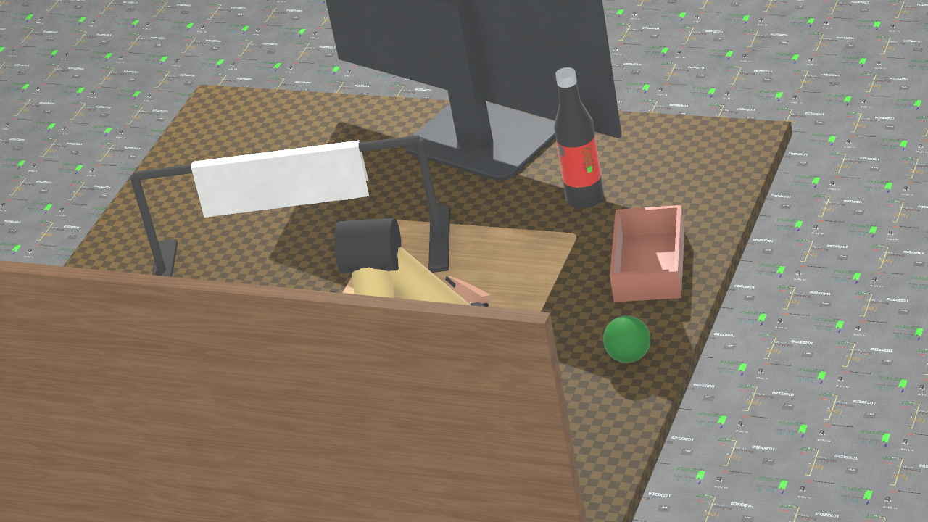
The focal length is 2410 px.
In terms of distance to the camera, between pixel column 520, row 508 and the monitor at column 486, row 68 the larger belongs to the monitor at column 486, row 68.
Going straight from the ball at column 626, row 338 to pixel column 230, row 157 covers 2.3 feet.
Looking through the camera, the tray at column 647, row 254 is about 11.8 feet away.
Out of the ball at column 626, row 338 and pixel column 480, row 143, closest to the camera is the ball at column 626, row 338.
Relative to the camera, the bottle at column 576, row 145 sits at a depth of 12.0 feet.
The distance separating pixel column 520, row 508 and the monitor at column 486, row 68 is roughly 3.4 feet.
